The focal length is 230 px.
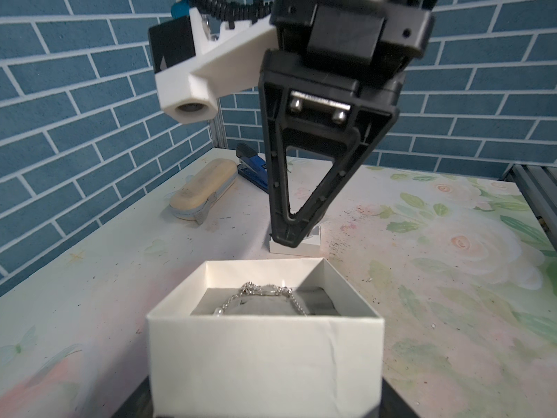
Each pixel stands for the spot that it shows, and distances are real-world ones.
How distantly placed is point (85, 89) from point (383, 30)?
0.515 metres

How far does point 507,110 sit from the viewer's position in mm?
503

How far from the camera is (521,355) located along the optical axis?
244 millimetres

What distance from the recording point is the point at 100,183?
17.81 inches

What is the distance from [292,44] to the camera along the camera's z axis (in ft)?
0.360

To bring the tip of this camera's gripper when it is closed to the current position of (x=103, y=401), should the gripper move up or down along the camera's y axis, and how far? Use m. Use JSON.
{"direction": "down", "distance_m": 0.121}

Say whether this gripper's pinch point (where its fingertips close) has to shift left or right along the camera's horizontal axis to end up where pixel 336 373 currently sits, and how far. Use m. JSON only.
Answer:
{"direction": "right", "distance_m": 0.020}

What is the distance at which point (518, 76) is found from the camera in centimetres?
47.7

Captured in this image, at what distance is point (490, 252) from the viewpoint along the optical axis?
352mm

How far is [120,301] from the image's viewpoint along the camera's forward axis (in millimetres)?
296

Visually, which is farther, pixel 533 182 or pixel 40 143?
pixel 533 182

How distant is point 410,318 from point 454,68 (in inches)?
18.52

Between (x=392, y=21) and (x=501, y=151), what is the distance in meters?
0.617

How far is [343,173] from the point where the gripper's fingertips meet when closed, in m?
0.088

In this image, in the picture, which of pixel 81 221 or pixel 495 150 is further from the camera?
pixel 495 150

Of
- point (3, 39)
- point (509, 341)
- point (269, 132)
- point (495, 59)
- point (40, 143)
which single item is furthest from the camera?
point (495, 59)

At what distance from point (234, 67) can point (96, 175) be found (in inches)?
17.77

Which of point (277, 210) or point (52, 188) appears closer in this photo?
point (277, 210)

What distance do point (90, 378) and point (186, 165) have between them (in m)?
0.522

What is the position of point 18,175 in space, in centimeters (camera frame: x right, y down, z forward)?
(-40.3, -5.0, 33.8)

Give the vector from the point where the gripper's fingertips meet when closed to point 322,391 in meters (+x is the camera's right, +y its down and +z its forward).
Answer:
(0.017, -0.016, -0.038)

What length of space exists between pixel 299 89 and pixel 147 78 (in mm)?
557

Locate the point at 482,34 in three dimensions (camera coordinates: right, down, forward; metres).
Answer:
(0.358, -0.287, 0.464)

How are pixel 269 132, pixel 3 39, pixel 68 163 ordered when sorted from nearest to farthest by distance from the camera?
pixel 269 132, pixel 3 39, pixel 68 163

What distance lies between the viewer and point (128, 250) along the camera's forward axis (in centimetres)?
37.0

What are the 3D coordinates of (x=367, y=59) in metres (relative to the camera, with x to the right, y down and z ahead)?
(0.034, -0.053, 0.097)

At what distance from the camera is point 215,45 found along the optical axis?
135 millimetres
